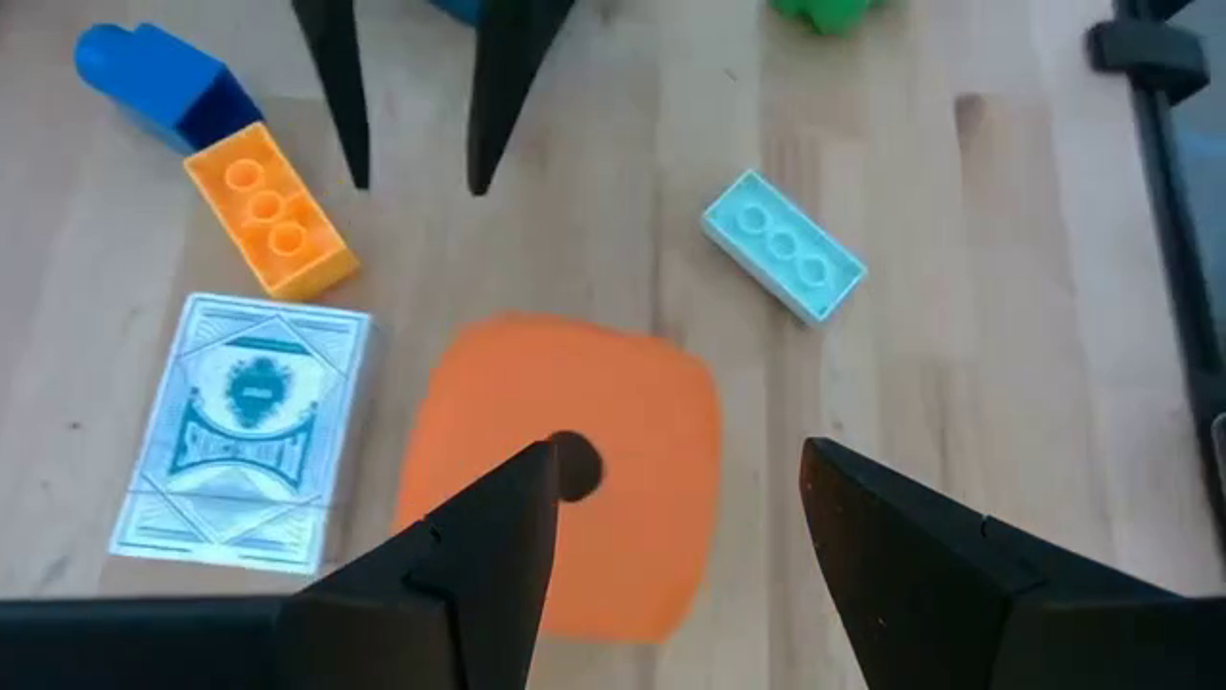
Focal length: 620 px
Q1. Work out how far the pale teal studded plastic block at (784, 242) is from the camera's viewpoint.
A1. 25.4 cm.

